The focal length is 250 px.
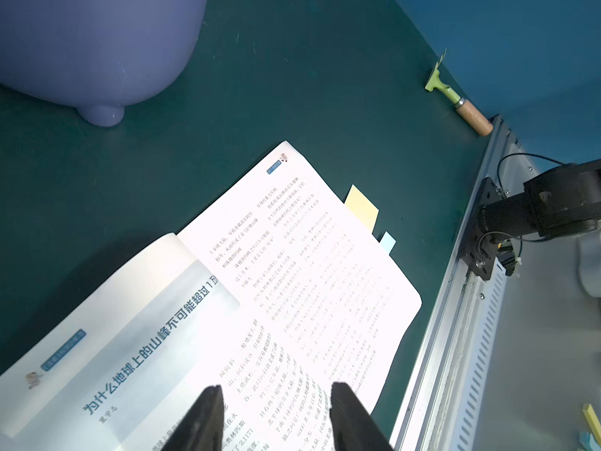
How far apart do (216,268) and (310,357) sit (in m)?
0.12

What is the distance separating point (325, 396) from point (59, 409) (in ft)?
0.64

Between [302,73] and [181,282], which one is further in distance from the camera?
[302,73]

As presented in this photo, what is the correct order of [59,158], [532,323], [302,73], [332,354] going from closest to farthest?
1. [59,158]
2. [332,354]
3. [302,73]
4. [532,323]

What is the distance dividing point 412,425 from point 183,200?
33.4 centimetres

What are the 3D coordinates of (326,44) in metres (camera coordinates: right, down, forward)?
(0.035, -0.239, 0.369)

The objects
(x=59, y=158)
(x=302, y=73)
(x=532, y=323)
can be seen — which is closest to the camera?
(x=59, y=158)

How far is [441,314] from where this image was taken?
0.36 m

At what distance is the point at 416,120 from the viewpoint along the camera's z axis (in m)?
0.44

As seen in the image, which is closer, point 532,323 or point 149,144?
point 149,144

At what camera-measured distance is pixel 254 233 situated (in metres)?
0.24

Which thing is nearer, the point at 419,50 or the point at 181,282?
the point at 181,282

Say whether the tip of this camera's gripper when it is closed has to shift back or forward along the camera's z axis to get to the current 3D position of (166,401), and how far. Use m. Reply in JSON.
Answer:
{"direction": "forward", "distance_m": 0.063}

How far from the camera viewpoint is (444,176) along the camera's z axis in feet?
1.44

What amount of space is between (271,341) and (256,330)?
17mm

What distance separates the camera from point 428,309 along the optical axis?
13.62 inches

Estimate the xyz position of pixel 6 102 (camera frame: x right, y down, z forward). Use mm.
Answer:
(-220, -86, 172)

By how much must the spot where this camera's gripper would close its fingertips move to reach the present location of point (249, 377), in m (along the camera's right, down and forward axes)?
(-0.032, 0.059, 0.099)

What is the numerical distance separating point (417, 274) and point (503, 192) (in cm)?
29.7

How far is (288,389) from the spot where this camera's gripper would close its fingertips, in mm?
138

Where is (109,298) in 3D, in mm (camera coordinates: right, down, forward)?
(-124, 44, 152)

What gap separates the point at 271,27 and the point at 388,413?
1.467 feet

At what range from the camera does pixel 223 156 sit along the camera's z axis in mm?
249

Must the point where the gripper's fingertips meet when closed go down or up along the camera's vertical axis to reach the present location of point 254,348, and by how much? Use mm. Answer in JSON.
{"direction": "down", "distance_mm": 42}

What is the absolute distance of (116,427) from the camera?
140 mm

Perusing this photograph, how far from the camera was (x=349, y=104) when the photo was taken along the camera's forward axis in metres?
0.36

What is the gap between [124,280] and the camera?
0.16m
